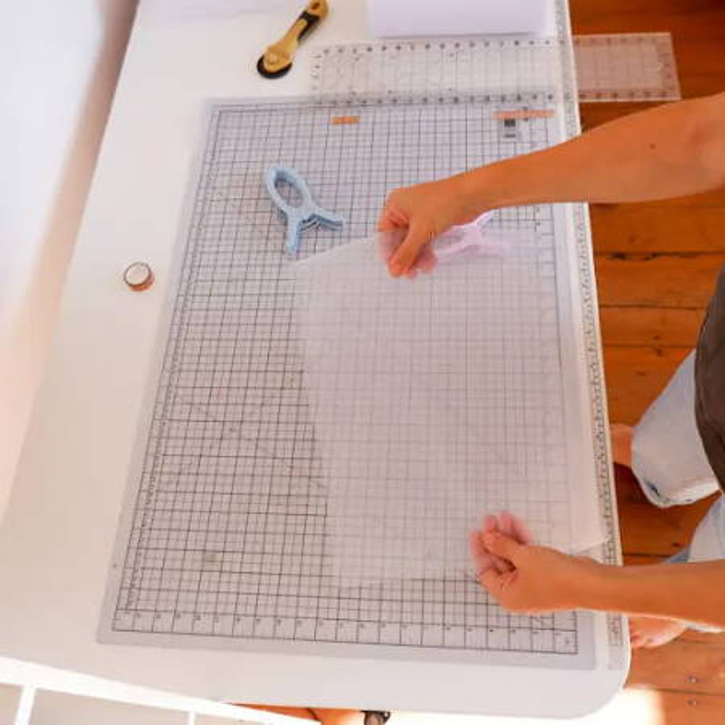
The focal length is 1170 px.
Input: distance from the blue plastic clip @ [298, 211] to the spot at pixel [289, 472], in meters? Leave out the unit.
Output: 0.41
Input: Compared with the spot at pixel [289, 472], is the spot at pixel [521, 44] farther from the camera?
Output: Yep.
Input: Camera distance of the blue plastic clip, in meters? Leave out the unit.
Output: 1.78
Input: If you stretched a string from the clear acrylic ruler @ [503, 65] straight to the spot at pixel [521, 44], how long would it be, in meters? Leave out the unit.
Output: 0.05
